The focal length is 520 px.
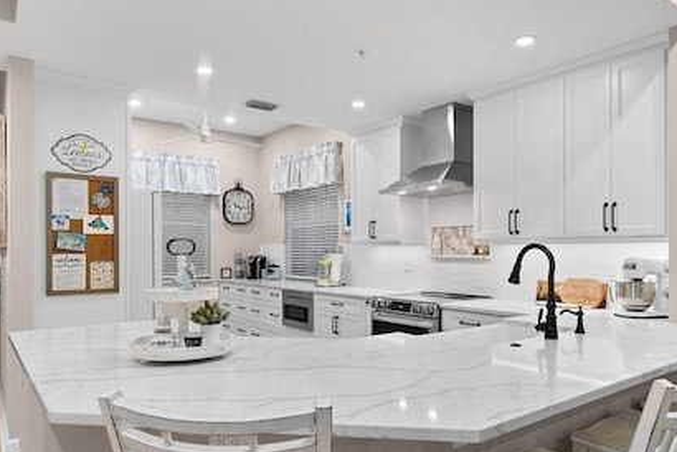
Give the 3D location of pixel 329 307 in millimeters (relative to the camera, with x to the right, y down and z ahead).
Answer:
(-74, 737, 4638)

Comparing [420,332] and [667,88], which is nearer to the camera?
[667,88]

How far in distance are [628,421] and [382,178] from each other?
3265 millimetres

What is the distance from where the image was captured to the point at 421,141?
15.3ft

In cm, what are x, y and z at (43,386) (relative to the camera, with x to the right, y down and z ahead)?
(-81, 45, 146)

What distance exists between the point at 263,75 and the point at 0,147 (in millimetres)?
1890

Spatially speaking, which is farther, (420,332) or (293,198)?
(293,198)

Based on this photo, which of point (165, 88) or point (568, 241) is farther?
point (165, 88)

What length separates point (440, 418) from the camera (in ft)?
3.71

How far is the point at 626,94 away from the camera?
2.98 metres

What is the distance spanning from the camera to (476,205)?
12.8 feet

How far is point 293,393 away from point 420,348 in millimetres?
663

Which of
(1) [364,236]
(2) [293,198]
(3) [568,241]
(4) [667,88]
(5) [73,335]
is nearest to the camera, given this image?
(5) [73,335]

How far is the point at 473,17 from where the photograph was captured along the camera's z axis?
268 cm

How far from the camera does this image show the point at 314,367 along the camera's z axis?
1.66 metres

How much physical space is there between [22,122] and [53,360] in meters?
2.25

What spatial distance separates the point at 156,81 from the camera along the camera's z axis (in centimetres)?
380

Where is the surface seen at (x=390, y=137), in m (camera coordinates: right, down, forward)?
(0.48, -0.79, 4.72)

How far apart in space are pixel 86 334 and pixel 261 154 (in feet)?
15.7

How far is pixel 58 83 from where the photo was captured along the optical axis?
3.68 m

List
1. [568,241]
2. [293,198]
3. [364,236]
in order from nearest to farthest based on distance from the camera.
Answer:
[568,241]
[364,236]
[293,198]

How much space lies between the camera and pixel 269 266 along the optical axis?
6.53 meters

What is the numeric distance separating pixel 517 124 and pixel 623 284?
1324 millimetres
